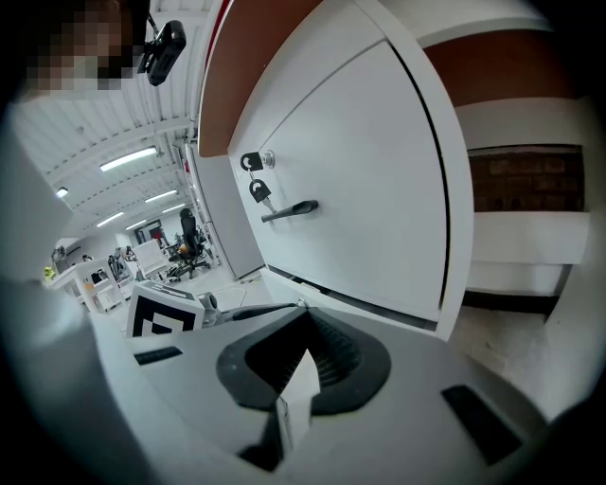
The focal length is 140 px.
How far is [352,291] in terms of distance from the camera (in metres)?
0.14

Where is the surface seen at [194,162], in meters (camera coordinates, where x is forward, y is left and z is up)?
(1.084, 1.091, 0.729)

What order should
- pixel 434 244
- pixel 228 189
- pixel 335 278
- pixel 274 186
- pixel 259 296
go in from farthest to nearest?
pixel 228 189 → pixel 259 296 → pixel 274 186 → pixel 335 278 → pixel 434 244

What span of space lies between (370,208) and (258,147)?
0.542 ft

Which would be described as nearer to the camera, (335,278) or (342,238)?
(342,238)

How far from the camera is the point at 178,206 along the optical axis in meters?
3.64

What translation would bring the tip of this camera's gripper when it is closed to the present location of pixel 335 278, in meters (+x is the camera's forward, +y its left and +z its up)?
(0.041, -0.037, 0.009)

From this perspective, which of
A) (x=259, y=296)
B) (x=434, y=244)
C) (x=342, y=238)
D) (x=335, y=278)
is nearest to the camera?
(x=434, y=244)

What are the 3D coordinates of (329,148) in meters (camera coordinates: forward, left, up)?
(0.097, -0.017, 0.067)

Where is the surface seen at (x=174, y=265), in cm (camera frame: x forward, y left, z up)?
(229.6, 271.7, -57.8)

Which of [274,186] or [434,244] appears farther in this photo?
[274,186]

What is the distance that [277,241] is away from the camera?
0.710ft

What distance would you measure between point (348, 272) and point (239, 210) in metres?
1.51

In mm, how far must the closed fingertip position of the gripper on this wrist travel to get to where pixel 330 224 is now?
73

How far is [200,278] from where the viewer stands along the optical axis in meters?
1.82

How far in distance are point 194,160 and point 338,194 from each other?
64.74 inches

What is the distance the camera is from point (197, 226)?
2.42 m

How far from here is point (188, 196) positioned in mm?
3864

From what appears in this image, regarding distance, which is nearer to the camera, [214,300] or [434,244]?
[434,244]

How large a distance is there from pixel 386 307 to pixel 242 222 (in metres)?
1.54

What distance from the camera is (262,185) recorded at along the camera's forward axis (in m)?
0.15

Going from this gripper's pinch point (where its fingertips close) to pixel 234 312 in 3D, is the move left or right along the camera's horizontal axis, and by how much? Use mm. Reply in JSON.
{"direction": "left", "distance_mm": 96}

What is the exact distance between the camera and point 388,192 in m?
0.08

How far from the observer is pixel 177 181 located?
11.646 feet

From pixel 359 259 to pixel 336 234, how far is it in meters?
0.03

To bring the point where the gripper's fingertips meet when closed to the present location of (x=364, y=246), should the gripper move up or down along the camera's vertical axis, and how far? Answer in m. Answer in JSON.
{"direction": "up", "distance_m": 0.046}

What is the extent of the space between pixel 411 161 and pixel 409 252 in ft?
0.18
